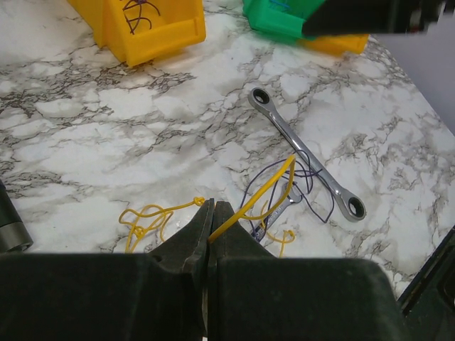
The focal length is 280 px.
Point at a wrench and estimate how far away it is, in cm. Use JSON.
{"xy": [351, 206], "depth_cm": 38.7}
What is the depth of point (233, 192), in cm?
31.6
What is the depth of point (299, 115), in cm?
42.3
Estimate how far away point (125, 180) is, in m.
0.271
